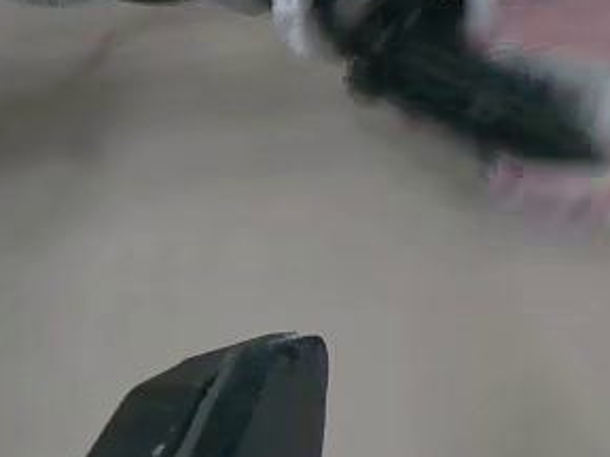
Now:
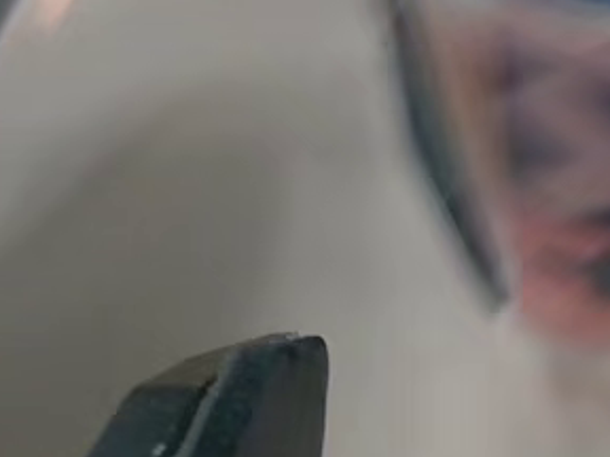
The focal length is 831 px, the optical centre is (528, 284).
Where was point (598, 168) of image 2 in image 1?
moved
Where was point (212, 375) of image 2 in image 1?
on the gripper
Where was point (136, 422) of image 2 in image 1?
on the gripper
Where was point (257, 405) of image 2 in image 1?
on the gripper
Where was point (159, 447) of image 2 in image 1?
on the gripper
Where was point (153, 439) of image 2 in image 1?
on the gripper
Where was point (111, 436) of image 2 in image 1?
on the gripper
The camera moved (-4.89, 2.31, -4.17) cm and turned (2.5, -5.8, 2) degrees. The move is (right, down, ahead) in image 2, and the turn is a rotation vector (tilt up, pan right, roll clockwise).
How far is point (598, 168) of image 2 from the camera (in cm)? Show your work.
In image 1: it moved, so can't triangulate
Depth ≈ 12.4 cm
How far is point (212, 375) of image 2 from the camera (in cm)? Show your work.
In image 1: it moves with the camera, so can't triangulate
Depth ≈ 7.6 cm
